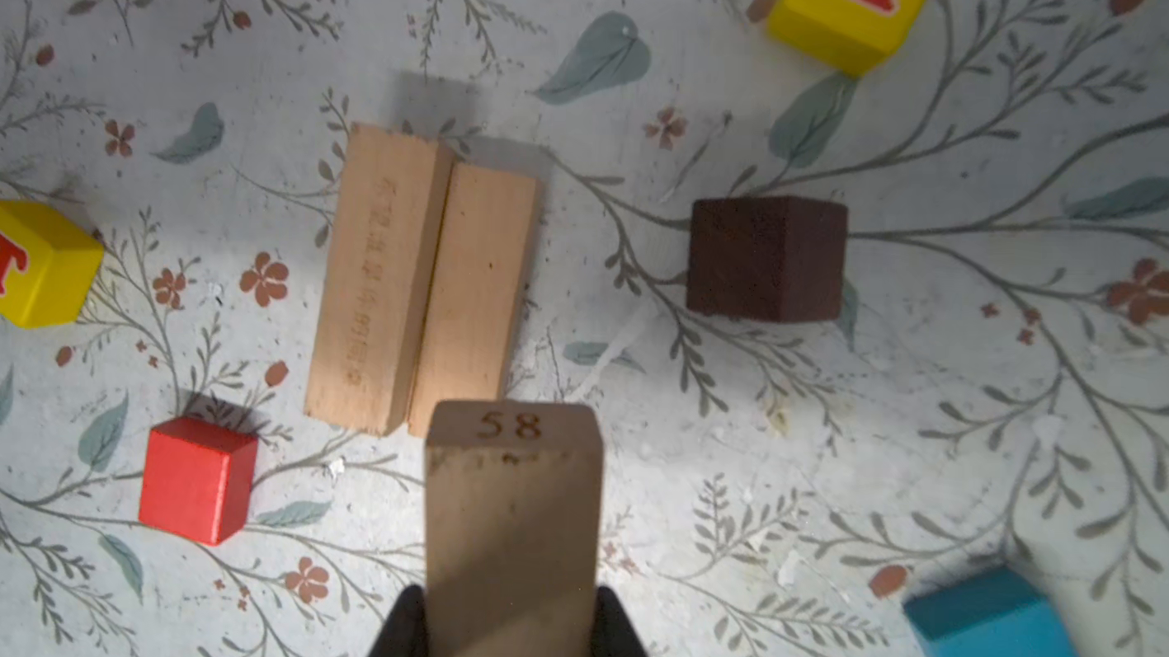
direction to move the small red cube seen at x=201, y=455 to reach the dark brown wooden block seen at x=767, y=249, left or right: right
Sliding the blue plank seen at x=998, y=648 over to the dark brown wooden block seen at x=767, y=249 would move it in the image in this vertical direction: up.
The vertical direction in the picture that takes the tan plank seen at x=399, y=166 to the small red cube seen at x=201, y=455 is down.
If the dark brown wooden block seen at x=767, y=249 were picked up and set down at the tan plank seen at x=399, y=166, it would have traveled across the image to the left.
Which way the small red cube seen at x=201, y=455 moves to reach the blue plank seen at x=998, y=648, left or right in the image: right.
